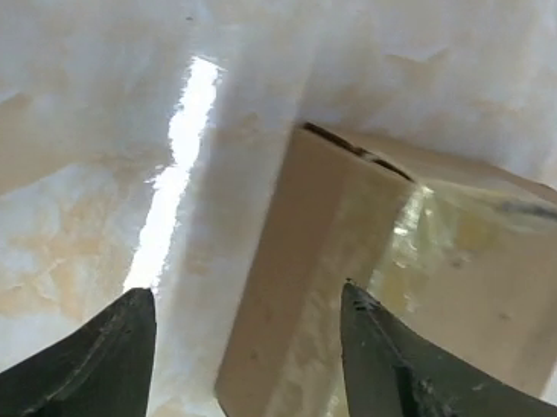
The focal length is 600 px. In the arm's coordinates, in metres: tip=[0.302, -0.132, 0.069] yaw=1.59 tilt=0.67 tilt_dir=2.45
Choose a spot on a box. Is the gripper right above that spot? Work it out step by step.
Box: at (486, 259)
Spot straight below the gripper: (169, 227)
Offset right in the image ≈ 0.077 m
Offset up in the image ≈ -0.003 m
Image right, in the arm's axes = (cos(yaw), sin(yaw)) = (cos(1.59), sin(1.59)) = (-0.019, 1.000)
Image up, in the arm's axes = (-sin(yaw), cos(yaw)) = (-1.000, -0.019)
Move = offset right * image right + offset up * image up = 0.077 * (-0.019, 1.000) + (-0.003) * (-1.000, -0.019) = (0.002, 0.077) m
Target = tip + move = (0.302, -0.132) + (0.002, 0.077) = (0.304, -0.055) m
Length of the move = sqrt(0.002^2 + 0.077^2) = 0.077 m
Lined up (within 0.02 m)? 0.077 >= 0.02, so no
